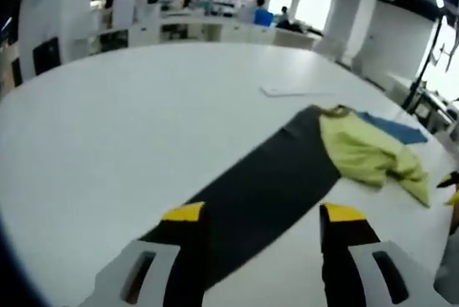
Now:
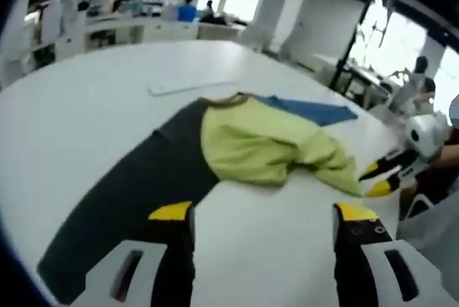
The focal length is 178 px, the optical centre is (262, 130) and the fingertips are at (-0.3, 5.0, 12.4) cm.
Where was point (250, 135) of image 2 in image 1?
[362, 144]
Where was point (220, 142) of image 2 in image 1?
[337, 146]
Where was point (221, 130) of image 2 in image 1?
[337, 136]
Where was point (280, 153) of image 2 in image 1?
[383, 161]
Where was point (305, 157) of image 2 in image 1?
[397, 167]
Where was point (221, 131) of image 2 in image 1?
[338, 137]
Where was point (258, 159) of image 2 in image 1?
[368, 163]
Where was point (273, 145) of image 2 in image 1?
[378, 154]
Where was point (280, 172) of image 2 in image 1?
[383, 176]
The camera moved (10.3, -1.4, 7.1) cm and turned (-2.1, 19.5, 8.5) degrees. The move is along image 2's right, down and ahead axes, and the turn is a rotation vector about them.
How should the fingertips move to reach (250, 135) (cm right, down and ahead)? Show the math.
Same point in image 1: (362, 144)
Lens distortion: too large to triangulate
Depth by eye: about 28.5 cm
Right of the camera = (x - centre x) * depth / focal length = (250 - 262) * 28.5 / 178 = -1.9 cm
Down from the camera = (y - centre y) * depth / focal length = (135 - 130) * 28.5 / 178 = 0.8 cm
Offset = (right, down, depth) - fingertips = (-1.9, 0.8, 28.5) - (-0.3, 5.0, 12.4) = (-1.6, -4.2, 16.1) cm
If I closed now, would that point be between the fingertips? no
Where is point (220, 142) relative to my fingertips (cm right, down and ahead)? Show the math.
Same point in image 1: (337, 146)
Lens distortion: too large to triangulate
Depth by eye: about 28.1 cm
Right of the camera = (x - centre x) * depth / focal length = (220 - 262) * 28.1 / 178 = -6.6 cm
Down from the camera = (y - centre y) * depth / focal length = (142 - 130) * 28.1 / 178 = 1.9 cm
Offset = (right, down, depth) - fingertips = (-6.6, 1.9, 28.1) - (-0.3, 5.0, 12.4) = (-6.3, -3.1, 15.7) cm
If I closed now, would that point be between the fingertips? no
